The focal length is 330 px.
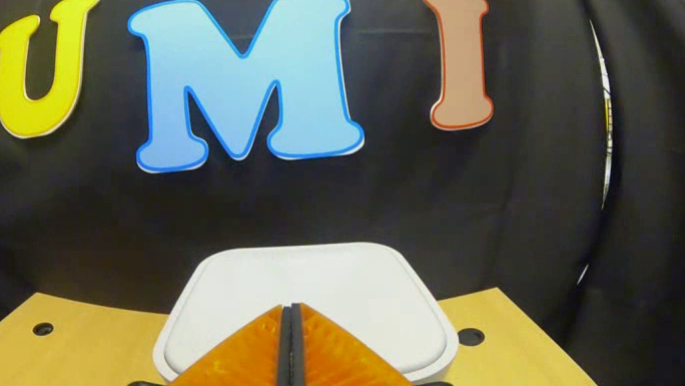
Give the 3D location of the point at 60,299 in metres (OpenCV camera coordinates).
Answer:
(-0.637, 0.308, 0.490)

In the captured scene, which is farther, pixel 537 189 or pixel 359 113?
pixel 537 189

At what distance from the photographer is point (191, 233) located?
0.48m

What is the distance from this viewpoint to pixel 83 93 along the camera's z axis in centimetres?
37.2

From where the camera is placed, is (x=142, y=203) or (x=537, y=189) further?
(x=537, y=189)

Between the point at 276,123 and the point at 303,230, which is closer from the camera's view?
the point at 276,123

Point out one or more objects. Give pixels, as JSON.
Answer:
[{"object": "bin lid", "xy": [348, 283]}]

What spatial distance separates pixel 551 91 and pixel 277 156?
541 mm

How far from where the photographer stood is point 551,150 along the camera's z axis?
1.754ft

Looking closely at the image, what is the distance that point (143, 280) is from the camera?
49.6cm

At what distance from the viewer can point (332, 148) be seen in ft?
1.53

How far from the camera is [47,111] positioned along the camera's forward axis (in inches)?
14.16

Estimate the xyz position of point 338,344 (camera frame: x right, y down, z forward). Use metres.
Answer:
(0.001, 0.065, 0.110)

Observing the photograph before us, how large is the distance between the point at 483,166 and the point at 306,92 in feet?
1.14

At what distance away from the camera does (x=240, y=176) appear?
46.2cm

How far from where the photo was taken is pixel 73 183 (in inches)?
16.23

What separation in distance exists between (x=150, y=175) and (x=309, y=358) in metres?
0.45

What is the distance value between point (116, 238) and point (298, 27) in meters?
0.51
